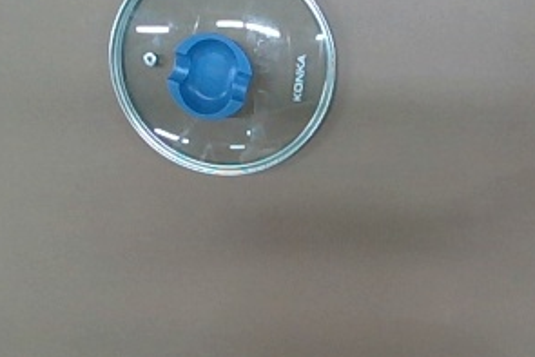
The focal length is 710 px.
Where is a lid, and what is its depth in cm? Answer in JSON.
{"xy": [222, 55], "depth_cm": 48.8}
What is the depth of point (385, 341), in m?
0.599
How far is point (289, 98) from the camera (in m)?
0.538
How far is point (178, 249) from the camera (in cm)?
57.8
